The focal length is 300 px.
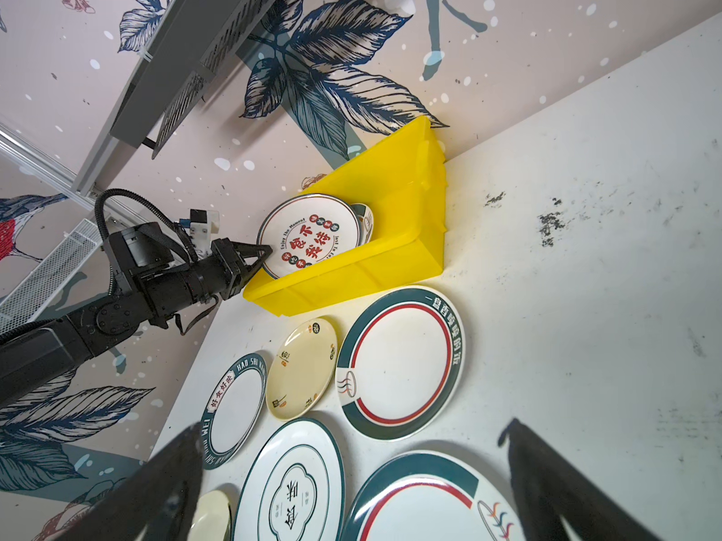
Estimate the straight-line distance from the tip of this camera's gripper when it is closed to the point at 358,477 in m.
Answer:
0.29

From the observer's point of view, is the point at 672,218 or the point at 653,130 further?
the point at 653,130

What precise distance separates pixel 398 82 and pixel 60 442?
2.996 ft

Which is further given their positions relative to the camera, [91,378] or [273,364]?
[91,378]

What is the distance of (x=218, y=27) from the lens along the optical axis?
1.038 feet

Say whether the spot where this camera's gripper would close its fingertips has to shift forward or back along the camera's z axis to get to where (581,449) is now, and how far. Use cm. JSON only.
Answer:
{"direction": "forward", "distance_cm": 13.9}

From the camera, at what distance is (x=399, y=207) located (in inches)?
21.87

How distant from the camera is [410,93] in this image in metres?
0.49

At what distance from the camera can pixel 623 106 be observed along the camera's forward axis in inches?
14.70

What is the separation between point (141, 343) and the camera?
761 millimetres

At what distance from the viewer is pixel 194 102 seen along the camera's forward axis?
404 millimetres

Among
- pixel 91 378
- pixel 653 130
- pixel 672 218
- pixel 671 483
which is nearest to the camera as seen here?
pixel 671 483

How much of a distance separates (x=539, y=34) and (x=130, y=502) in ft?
1.89

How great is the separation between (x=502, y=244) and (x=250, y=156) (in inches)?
20.32

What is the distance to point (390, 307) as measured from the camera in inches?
16.78

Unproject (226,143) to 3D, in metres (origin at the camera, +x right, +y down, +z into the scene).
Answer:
(-0.277, -0.244, 0.617)

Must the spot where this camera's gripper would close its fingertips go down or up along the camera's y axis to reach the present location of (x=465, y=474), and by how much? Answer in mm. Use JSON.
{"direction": "down", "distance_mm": 111}

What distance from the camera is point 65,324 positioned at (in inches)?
13.59

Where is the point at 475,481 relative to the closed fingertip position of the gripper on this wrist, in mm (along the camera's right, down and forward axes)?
(96, 113, 157)

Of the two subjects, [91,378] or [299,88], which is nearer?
[299,88]

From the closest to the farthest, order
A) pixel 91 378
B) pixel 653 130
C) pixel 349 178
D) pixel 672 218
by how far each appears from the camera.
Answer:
pixel 672 218 → pixel 653 130 → pixel 349 178 → pixel 91 378

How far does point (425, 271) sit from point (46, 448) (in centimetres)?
79.9

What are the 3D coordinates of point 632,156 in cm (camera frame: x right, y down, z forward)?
(29.5, -11.7, 33.2)

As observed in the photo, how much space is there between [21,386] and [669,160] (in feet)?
2.29

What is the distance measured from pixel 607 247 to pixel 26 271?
1001mm

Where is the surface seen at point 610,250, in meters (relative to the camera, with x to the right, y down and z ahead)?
(0.240, -0.018, 0.295)

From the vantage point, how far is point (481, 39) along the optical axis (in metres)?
0.43
